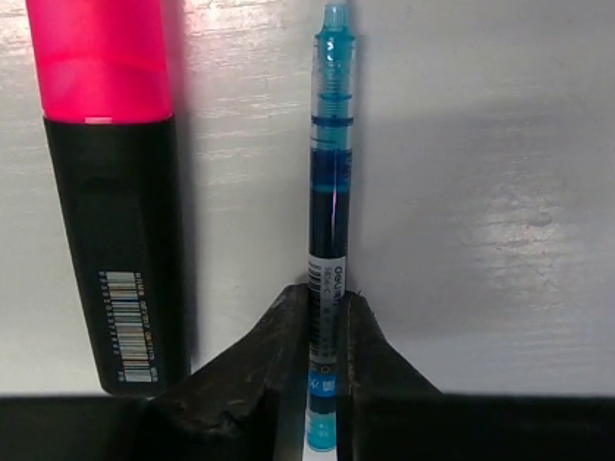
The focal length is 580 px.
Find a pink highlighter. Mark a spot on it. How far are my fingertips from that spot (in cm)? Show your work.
Where the fingertips would meet: at (324, 304), depth ≈ 14.9 cm
Pink highlighter: at (94, 6), depth ≈ 11.0 cm
Forward = object depth − fingertip depth = 11.0 − 14.9 = -3.9 cm
Right of the fingertips ≈ -4.3 cm
Down from the fingertips ≈ -6.1 cm
Total distance = √(forward² + right² + down²) = √((-3.9)² + (-4.3)² + (-6.1)²) = 8.4 cm
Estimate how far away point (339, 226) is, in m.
0.138
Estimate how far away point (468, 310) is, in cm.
15.3
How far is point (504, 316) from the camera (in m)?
0.154
